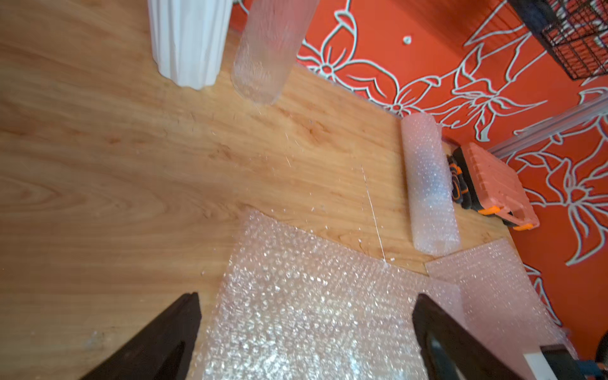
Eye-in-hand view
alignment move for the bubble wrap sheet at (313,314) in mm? 8 mm to the right and 160 mm down to line up with the bubble wrap sheet at (313,314).
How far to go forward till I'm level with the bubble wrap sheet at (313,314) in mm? Looks like 101 mm.
